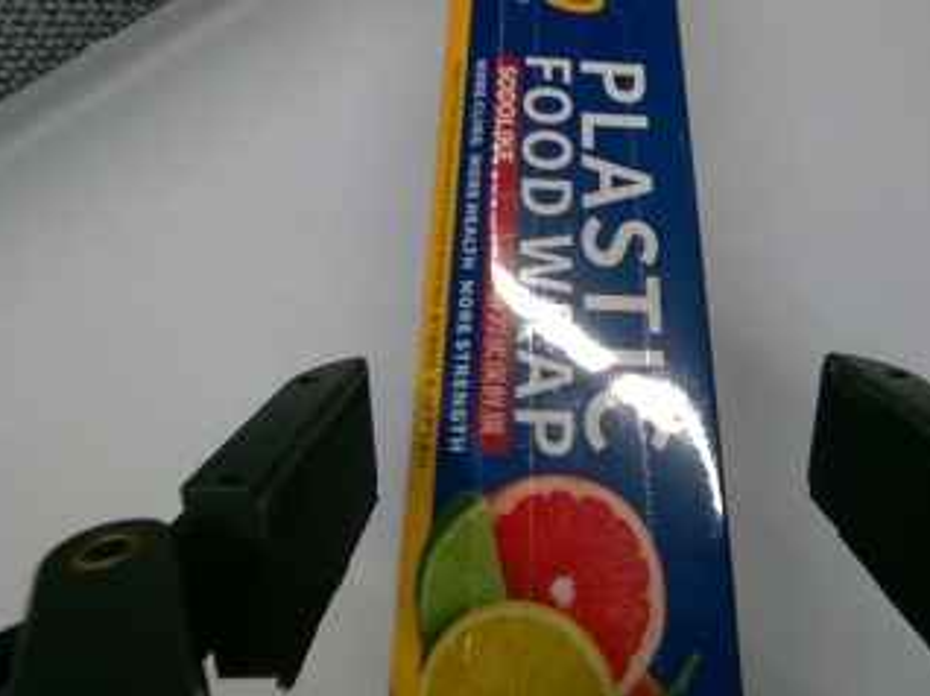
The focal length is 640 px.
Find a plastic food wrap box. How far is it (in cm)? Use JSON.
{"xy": [568, 592], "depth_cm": 9.7}
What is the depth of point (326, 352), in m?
0.174
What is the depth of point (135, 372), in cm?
17.0
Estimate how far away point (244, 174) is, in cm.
19.4
